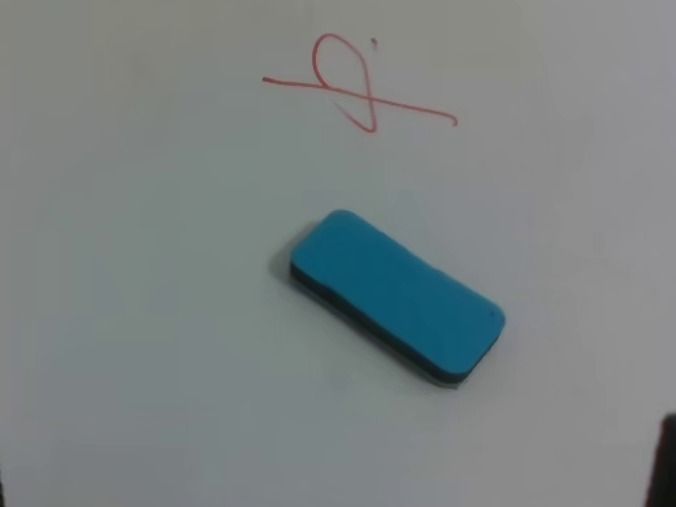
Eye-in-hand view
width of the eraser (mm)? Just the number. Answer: 46
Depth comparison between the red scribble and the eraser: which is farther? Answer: red scribble
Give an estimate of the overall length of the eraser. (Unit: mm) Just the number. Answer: 107
